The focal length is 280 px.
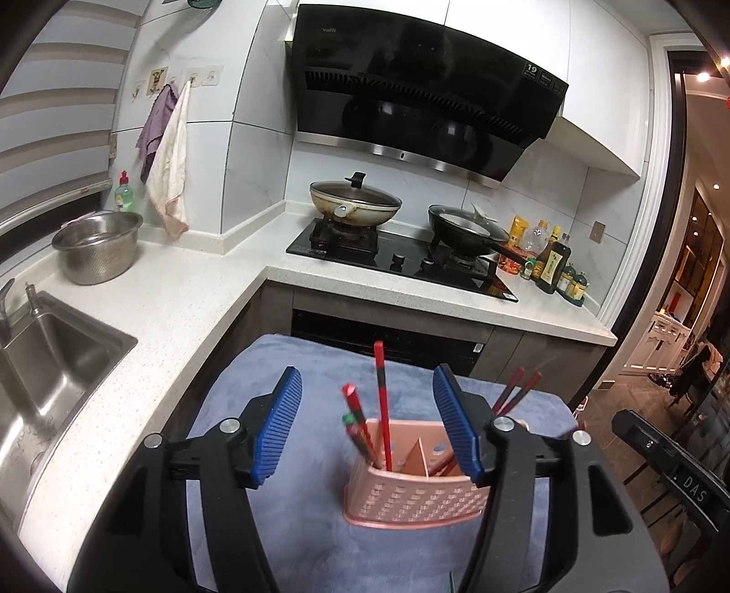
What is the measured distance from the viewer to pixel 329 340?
32.06 inches

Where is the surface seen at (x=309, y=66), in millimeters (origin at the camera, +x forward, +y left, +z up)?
(667, 181, 737)

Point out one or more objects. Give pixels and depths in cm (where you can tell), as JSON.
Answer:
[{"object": "pink perforated utensil basket", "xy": [411, 497], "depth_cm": 21.3}, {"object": "blue-grey cloth", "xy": [283, 502], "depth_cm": 25.9}, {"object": "metal bowl", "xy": [98, 247]}, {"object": "steel sink", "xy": [41, 365]}, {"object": "black pan", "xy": [466, 228], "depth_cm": 87.7}, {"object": "lidded wok", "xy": [355, 201], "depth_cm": 81.9}]

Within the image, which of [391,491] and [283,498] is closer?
[391,491]

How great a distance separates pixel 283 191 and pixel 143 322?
91.5cm

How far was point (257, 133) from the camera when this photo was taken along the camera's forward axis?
0.69 m

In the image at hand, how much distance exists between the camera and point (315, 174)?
44.83 inches

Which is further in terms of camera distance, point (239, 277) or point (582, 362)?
point (582, 362)

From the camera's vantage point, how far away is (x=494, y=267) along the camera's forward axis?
3.082 feet

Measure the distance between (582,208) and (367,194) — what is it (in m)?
1.16

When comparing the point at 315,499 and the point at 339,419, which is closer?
the point at 315,499

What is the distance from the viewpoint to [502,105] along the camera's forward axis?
2.224 ft

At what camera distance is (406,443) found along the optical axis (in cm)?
26.0

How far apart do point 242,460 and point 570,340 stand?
1.08 metres

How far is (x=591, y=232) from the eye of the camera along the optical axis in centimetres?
102.3

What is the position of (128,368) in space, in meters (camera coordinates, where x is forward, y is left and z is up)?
(0.298, 0.353, -0.109)

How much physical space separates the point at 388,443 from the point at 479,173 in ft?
3.69

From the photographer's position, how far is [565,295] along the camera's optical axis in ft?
3.46
